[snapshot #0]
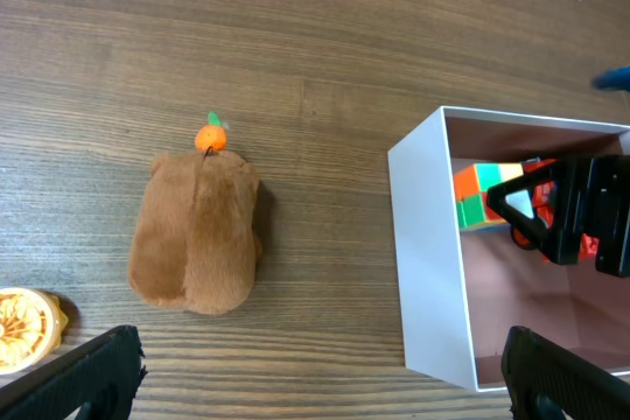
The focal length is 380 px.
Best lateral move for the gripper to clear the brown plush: right.
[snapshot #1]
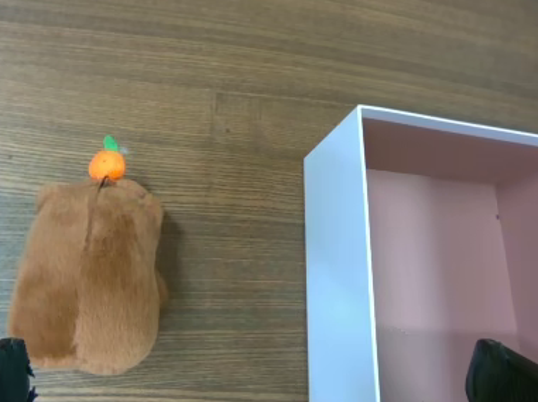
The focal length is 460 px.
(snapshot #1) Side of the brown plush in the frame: left.
